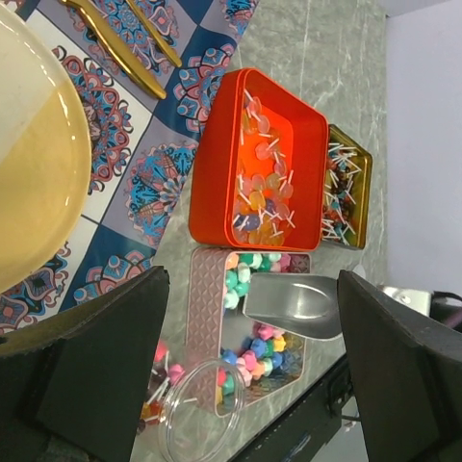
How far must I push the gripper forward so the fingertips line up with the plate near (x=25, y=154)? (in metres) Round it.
0.12 metres.
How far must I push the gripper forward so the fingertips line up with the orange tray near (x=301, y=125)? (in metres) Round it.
0.37 metres.
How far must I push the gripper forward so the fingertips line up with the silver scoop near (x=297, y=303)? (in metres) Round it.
0.16 metres.
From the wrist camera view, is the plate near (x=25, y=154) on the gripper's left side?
Yep.
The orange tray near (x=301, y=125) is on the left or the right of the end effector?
Right.
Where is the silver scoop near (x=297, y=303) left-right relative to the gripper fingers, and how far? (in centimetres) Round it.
Right by 4 centimetres.
